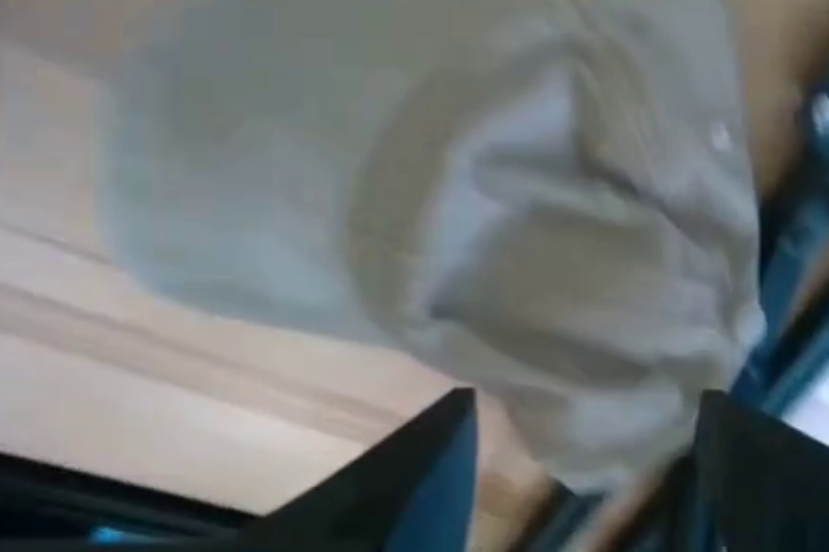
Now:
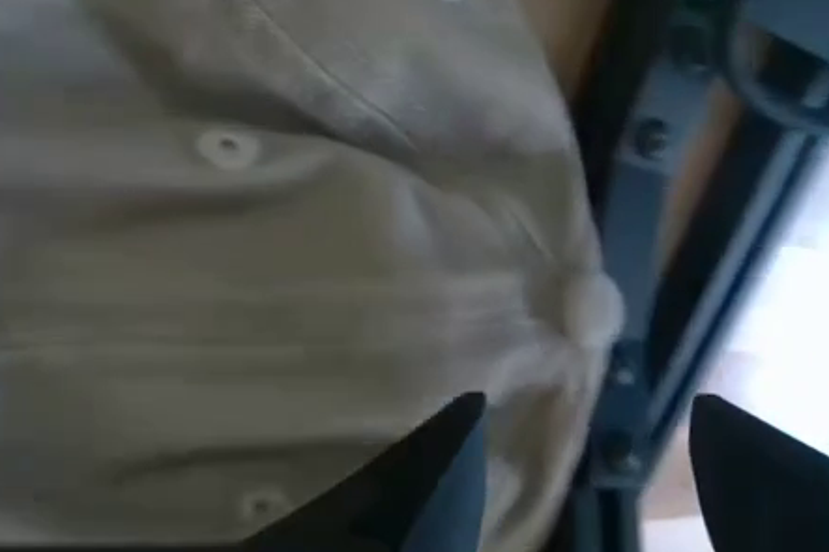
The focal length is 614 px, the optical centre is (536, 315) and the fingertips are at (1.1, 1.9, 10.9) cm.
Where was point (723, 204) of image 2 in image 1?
out of view
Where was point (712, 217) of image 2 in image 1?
[823, 303]
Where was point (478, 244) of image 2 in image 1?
[699, 267]
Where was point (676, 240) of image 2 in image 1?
[799, 311]
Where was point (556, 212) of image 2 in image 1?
[740, 265]
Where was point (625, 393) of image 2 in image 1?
[752, 385]
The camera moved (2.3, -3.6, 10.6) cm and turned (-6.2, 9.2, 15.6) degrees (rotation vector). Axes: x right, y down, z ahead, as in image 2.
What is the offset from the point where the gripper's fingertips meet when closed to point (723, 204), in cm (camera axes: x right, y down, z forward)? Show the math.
Match in image 1: out of view, so can't triangulate
Estimated depth ≈ 17.7 cm
Right of the camera = (x − centre x) × depth / focal length = (723 − 536) × 17.7 / 614 = 5.4 cm
Down from the camera = (y − centre y) × depth / focal length = (204 − 315) × 17.7 / 614 = -3.2 cm
From the fingertips = (right, down, depth) − fingertips = (5.4, -3.2, 17.7) − (1.1, 1.9, 10.9) = (4.3, -5.1, 6.8) cm
Between the fingers? no
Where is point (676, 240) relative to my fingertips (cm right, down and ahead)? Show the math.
Match in image 1: (799, 311)
Lens distortion: small
With the camera's turn undone = (799, 311) rotated by (6.2, -9.2, -15.6) degrees = (673, 192)
Shift in y = 192 − 240 = -48 px
Pixels from centre = 192 − 315 = -123 px
Depth = (focal length × move down − pixels from centre × move ahead) / shift = (614 × (-3.6) − (-123) × 10.6) / (-48) = (-2210.4 − (-1303.8)) / (-48) = -906.6 / (-48) = 18.9 cm
Right of the camera = (x − centre x) × depth / focal length = (676 − 536) × 18.9 / 614 = 4.3 cm
Down from the camera = (y − centre y) × depth / focal length = (240 − 315) × 18.9 / 614 = -2.3 cm
From the fingertips = (right, down, depth) − fingertips = (4.3, -2.3, 18.9) − (1.1, 1.9, 10.9) = (3.2, -4.2, 8.0) cm
Between the fingers? no
